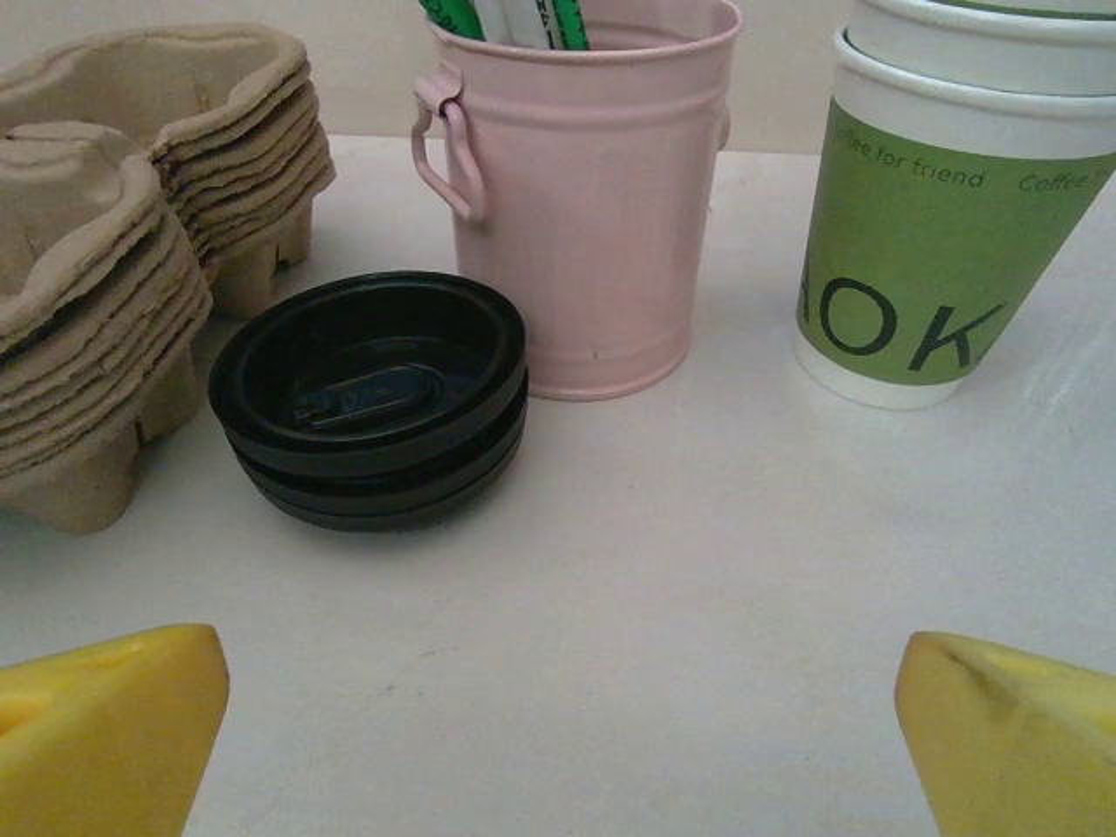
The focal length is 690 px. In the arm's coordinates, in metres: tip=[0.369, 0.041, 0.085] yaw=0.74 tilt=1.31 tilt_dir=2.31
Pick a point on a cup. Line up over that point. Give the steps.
Cup: pixel (954, 187)
Spot straight below the gripper: below the image
Offset right in the image ≈ 0.103 m
Offset up in the image ≈ 0.131 m
Image right, in the arm's axes = (cos(yaw), sin(yaw)) = (cos(0.74), sin(0.74)) = (0.738, 0.674)
Image up, in the arm's axes = (-sin(yaw), cos(yaw)) = (-0.674, 0.738)
Move = offset right × image right + offset up × image up = 0.103 × (0.738, 0.674) + 0.131 × (-0.674, 0.738) = (-0.012, 0.166) m
Target = tip + move = (0.369, 0.041) + (-0.012, 0.166) = (0.357, 0.207) m
Distance to move = √((-0.012)² + 0.166²) = 0.166 m
Lined up already (within 0.02 m)? 0.166 ≥ 0.02, so no
